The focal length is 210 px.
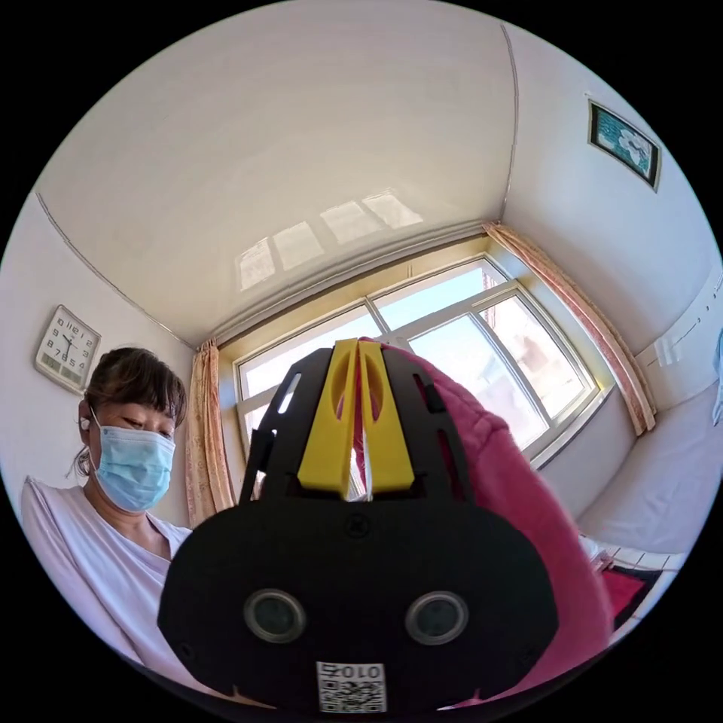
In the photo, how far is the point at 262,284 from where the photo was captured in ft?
5.81

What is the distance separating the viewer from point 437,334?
1846 mm

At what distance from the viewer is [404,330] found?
6.139 ft

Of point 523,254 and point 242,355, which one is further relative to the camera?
point 242,355

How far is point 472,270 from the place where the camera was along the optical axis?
2093 mm

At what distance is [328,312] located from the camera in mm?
2145

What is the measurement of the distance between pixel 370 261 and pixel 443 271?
0.85 meters

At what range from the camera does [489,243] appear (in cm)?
193.7

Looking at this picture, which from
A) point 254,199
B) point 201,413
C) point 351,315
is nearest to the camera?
point 254,199

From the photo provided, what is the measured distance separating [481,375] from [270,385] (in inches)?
78.00

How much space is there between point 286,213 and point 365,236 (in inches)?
29.45

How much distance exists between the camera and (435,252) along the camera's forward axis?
6.301 feet

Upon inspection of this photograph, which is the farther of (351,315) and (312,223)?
(351,315)

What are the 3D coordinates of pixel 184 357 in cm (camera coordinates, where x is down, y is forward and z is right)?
(-9.7, 178.4, -189.5)

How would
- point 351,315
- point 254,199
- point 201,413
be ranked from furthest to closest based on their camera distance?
point 351,315, point 201,413, point 254,199

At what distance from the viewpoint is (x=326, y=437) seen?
0.234ft

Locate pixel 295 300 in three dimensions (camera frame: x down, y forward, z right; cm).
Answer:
(-64.2, 194.5, -63.5)

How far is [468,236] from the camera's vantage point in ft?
6.16

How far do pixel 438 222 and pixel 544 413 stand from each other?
6.739 feet

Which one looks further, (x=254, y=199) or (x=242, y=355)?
(x=242, y=355)

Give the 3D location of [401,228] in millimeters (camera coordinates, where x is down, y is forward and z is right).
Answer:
(-1331, 1753, 403)

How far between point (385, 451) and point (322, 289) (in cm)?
205.1

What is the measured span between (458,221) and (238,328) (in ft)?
8.61
